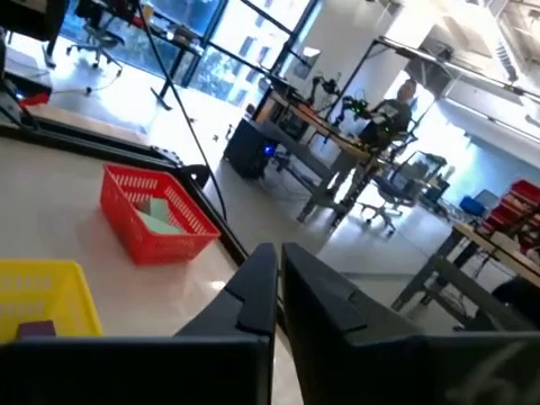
Please work out how wide the red basket at x=132, y=185 is. No need to be exact. Tell me briefly.

Approximately 0.17 m.

Of the red basket at x=132, y=185 and the yellow basket at x=14, y=291, which is a longer way from the camera? Tell me briefly.

I think the red basket.

